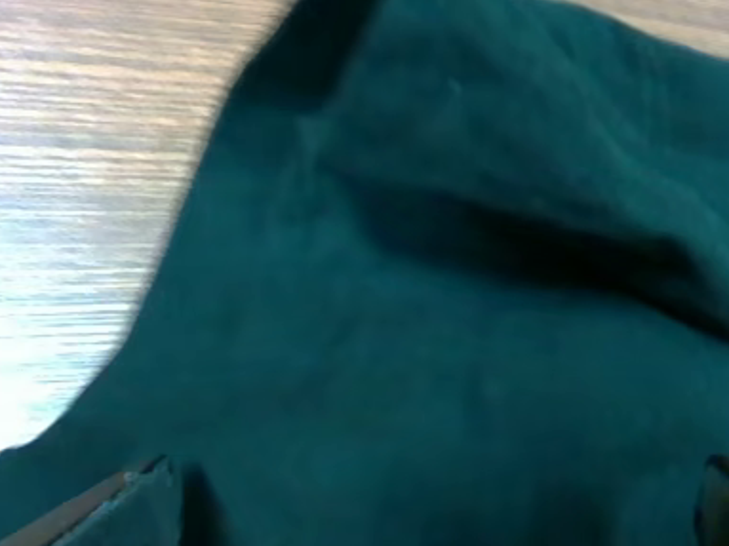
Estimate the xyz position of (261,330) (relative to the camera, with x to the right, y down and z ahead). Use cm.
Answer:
(-2.4, 1.4, 15.5)

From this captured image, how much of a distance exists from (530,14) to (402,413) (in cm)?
13.7

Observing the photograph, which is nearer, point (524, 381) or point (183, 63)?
point (524, 381)

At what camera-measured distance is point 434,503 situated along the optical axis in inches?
5.70

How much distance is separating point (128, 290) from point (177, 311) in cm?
1.3

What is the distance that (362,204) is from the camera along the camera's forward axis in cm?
16.9

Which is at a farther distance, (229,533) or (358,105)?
(358,105)

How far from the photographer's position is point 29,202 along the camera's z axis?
0.528 feet

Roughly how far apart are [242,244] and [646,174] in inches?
4.83

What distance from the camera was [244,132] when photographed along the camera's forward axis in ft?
0.576

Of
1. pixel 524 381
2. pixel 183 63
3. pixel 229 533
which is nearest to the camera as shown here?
pixel 229 533

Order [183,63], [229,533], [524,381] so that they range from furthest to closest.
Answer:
1. [183,63]
2. [524,381]
3. [229,533]

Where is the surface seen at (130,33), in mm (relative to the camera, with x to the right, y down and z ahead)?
(-66, -69, 185)

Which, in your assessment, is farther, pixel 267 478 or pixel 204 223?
pixel 204 223

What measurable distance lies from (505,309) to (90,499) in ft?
0.377

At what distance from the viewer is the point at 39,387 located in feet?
0.475

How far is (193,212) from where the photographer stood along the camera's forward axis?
165mm

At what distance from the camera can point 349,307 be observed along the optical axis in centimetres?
16.1

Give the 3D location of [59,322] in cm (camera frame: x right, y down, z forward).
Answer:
(-6.9, 1.1, 15.1)

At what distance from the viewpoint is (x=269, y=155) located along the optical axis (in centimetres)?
17.4

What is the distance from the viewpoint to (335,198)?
170 millimetres

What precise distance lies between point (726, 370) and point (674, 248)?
0.128 ft

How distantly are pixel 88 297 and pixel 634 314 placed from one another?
5.67 inches
